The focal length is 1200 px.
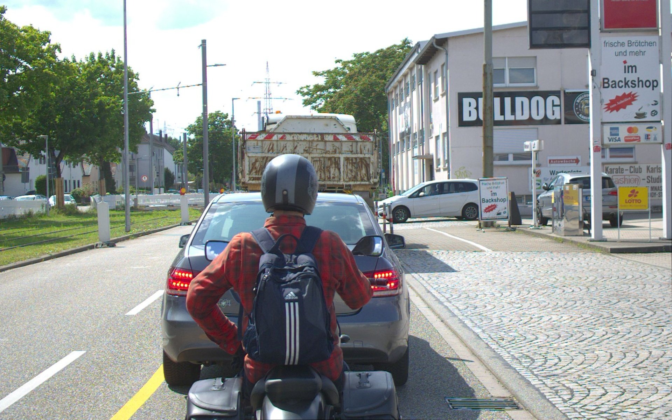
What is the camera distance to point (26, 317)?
14.2 meters

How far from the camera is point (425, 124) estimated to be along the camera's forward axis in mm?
67231

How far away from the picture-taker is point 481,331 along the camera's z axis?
12.4m

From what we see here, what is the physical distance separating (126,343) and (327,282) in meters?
7.08

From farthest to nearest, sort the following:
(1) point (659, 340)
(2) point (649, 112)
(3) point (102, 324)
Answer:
(2) point (649, 112), (3) point (102, 324), (1) point (659, 340)

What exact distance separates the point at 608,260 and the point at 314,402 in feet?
57.3

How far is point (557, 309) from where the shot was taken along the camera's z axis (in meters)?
14.0

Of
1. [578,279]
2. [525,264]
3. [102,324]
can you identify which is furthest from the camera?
[525,264]

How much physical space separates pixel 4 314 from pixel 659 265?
1088 centimetres

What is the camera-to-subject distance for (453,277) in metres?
19.1

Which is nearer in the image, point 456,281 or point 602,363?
point 602,363

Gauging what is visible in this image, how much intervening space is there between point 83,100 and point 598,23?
167 ft

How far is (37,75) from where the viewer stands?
58.3 metres

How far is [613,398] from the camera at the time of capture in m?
8.36

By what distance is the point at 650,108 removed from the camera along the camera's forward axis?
25.6 meters

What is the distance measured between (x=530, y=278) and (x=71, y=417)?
36.8 feet

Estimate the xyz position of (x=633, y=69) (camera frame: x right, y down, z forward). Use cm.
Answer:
(638, -289, 2553)

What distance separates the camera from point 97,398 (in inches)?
343

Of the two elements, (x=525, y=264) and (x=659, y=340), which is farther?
(x=525, y=264)

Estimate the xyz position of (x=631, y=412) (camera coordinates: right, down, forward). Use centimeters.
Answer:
(197, 135, 792)

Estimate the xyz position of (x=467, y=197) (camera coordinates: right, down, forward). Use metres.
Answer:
(5.15, -0.30, 46.41)

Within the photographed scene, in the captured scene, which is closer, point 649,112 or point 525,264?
point 525,264

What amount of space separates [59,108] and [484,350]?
6299cm
